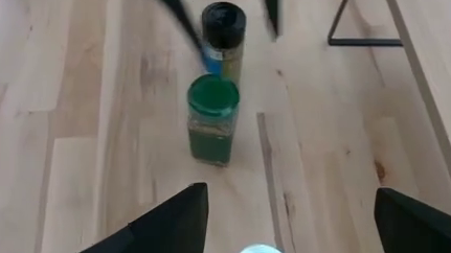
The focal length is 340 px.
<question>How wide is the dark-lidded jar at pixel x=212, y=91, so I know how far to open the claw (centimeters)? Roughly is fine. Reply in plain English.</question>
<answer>I'd put it at 4 cm.</answer>
